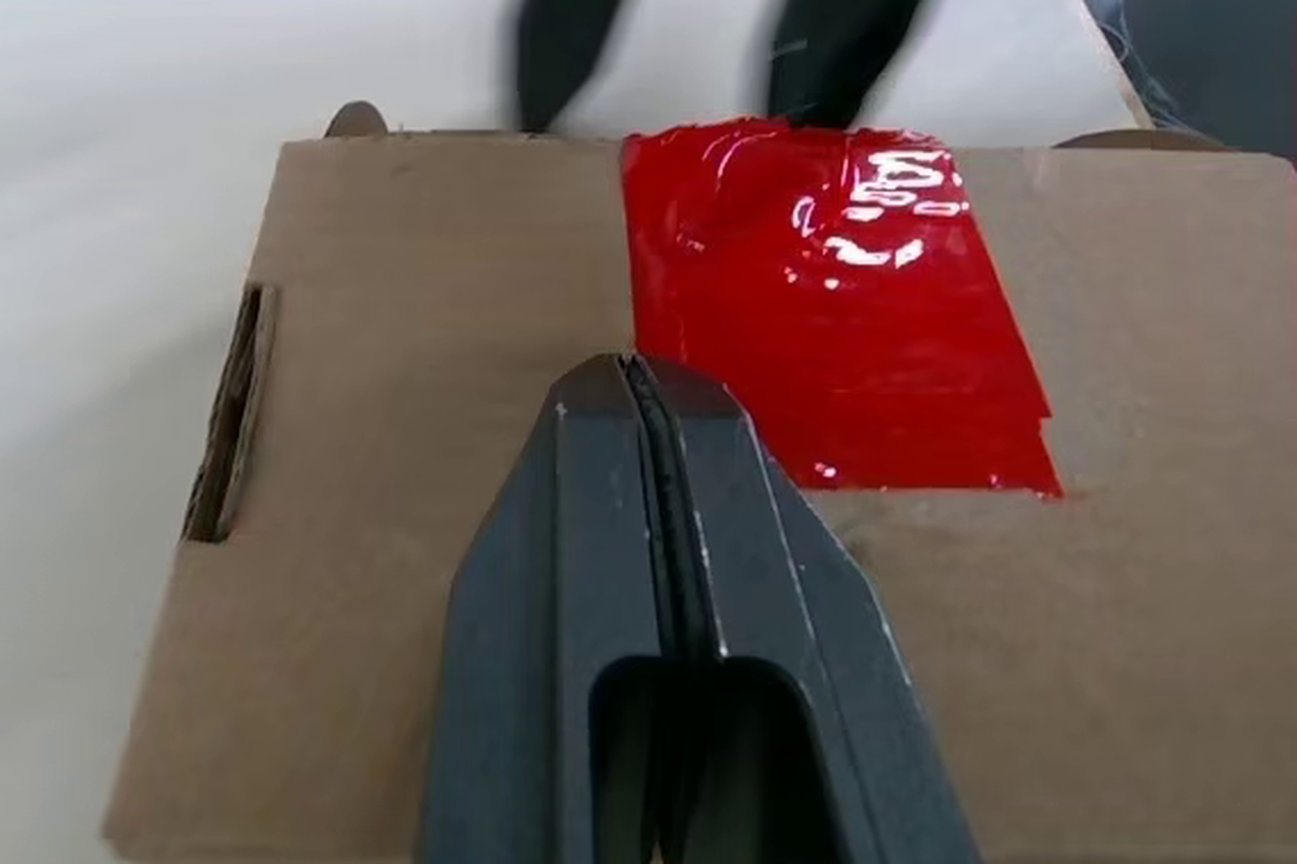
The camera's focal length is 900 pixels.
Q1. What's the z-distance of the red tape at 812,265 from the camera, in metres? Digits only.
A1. 0.115

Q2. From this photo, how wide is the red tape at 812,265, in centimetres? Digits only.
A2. 4.7

